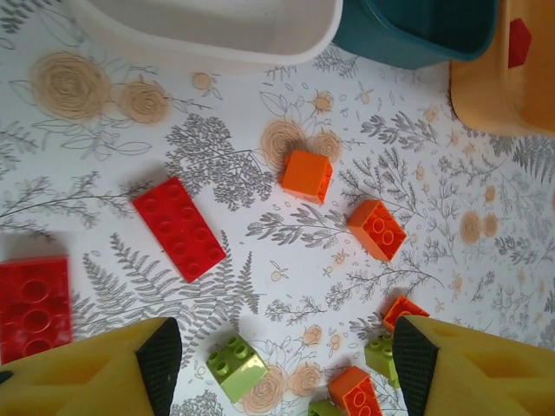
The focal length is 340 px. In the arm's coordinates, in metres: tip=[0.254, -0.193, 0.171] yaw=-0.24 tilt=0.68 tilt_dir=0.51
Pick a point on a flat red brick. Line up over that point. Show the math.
Flat red brick: pixel (179, 227)
Going straight down, the gripper lands at: (175, 262)
Error right in the image ~ 0.004 m
Error up in the image ~ 0.023 m
Image right, in the arm's axes = (cos(yaw), sin(yaw)) = (cos(-0.24), sin(-0.24)) = (0.971, -0.238)
Image up, in the arm's axes = (-sin(yaw), cos(yaw)) = (0.238, 0.971)
Move = error right * image right + error up * image up = 0.004 * (0.971, -0.238) + 0.023 * (0.238, 0.971) = (0.009, 0.021) m
New position = tip + move = (0.254, -0.193) + (0.009, 0.021) = (0.263, -0.172) m
Length of the move = sqrt(0.009**2 + 0.021**2) = 0.023 m
Lined up before the move (within 0.02 m)? 0.023 >= 0.02, so no
